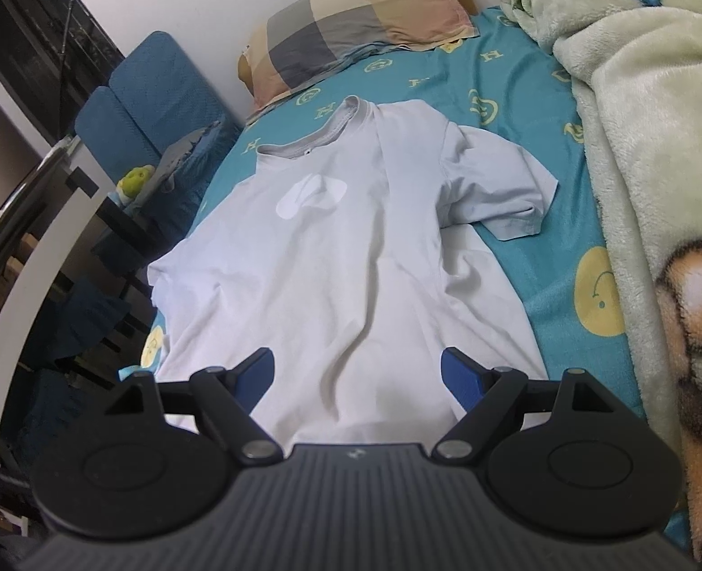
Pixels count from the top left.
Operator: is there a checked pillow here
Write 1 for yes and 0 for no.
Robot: 1
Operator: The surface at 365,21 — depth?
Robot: 731 mm
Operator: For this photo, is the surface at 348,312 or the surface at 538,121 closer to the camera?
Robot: The surface at 348,312
